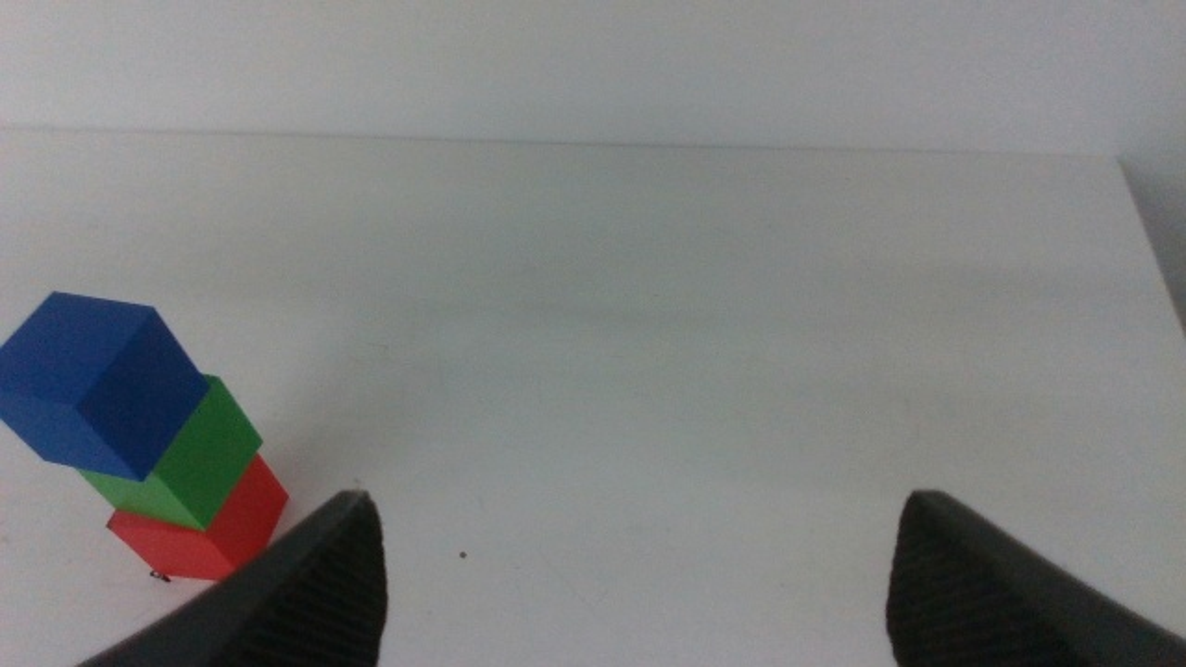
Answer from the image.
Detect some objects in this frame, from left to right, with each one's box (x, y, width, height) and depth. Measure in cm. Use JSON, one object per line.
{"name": "blue cube", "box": [0, 293, 208, 187], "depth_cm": 30.7}
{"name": "green cube", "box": [80, 376, 181, 154], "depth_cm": 36.8}
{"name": "red cube", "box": [107, 454, 180, 126], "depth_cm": 39.6}

